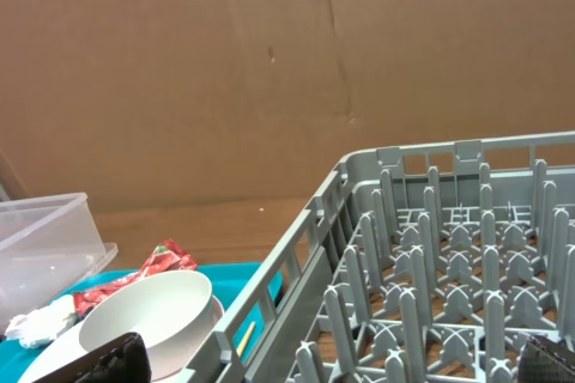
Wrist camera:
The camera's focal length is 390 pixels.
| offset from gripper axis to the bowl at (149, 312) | 19.3 cm to the left, then 19.3 cm down |
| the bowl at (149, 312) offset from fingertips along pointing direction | 25.2 cm |
